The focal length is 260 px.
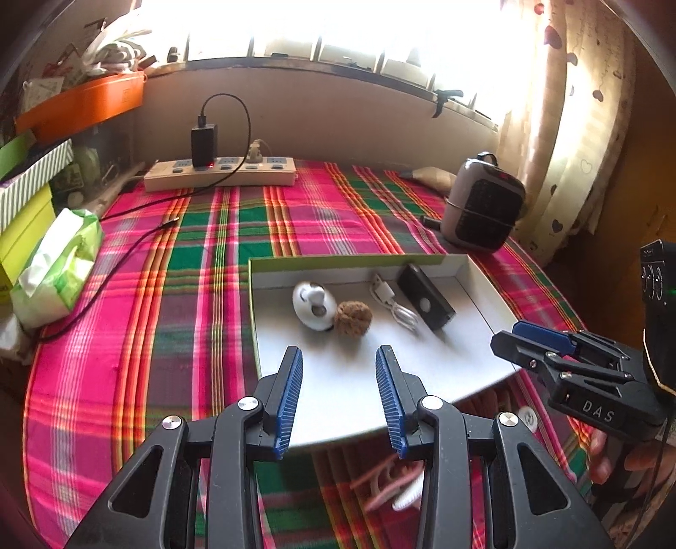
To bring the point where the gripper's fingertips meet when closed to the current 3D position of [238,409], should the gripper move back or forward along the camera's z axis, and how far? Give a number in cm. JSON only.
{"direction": "back", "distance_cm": 5.7}

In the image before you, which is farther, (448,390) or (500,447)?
(448,390)

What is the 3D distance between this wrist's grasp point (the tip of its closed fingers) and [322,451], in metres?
0.07

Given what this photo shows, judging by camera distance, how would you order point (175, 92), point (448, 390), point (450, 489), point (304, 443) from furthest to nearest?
point (175, 92)
point (448, 390)
point (304, 443)
point (450, 489)

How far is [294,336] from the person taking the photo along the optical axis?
0.648 feet

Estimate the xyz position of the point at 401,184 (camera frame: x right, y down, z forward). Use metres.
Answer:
(0.133, -0.207, 0.499)

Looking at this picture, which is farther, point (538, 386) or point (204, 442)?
point (538, 386)

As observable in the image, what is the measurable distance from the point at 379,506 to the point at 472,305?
0.23 m

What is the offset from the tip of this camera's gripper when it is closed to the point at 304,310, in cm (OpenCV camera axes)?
(-2.4, -1.6, 6.4)

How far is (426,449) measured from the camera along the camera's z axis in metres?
0.06

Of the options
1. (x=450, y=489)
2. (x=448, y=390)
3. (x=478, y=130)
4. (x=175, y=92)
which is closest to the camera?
(x=450, y=489)

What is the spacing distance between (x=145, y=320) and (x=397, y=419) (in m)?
0.21

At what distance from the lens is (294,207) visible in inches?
13.20

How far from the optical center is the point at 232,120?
1.396 feet

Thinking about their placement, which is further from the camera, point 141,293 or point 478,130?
point 478,130

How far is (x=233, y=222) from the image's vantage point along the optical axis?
0.957ft

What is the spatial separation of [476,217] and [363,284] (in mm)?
203

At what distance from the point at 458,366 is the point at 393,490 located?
0.419 ft

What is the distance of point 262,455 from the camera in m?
0.06

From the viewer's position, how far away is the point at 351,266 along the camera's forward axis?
0.24 metres

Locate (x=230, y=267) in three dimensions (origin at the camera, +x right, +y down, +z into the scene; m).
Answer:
(-0.103, -0.017, 0.237)

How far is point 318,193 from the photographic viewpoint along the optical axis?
388mm

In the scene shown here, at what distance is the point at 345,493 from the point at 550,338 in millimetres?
185

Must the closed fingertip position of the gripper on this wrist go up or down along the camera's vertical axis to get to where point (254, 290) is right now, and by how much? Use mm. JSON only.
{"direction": "up", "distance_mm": 30}

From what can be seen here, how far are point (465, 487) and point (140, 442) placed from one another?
0.598 feet

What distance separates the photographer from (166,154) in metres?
0.42

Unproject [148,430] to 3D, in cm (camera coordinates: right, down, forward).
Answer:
(-12.5, 9.7, 11.8)
